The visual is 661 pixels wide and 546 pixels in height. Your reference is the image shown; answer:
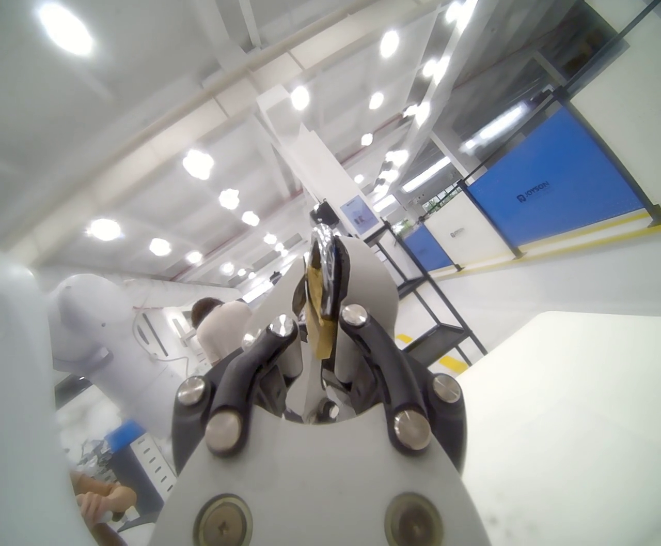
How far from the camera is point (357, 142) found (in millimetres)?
5371

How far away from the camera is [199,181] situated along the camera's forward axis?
13.008 feet

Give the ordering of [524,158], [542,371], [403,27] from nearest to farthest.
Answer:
1. [542,371]
2. [524,158]
3. [403,27]

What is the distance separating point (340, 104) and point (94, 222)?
4.10 meters

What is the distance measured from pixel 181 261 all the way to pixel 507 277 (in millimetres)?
6056

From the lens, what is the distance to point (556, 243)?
232.7cm

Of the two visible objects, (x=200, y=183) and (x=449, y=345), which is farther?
(x=200, y=183)

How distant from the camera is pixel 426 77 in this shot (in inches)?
184.25

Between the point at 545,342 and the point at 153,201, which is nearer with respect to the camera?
the point at 545,342

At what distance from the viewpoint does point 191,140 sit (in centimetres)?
290.5

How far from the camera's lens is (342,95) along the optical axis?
13.038ft

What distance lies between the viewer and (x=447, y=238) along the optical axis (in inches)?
151.70

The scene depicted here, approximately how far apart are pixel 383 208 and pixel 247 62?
188.30 inches

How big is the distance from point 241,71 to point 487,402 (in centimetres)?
373.1

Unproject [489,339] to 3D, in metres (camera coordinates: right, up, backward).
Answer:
(1.249, -0.622, -1.890)

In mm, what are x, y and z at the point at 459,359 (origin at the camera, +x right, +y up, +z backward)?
(993, -764, -1862)

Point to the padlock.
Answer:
(319, 305)

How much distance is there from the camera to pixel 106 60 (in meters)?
2.16
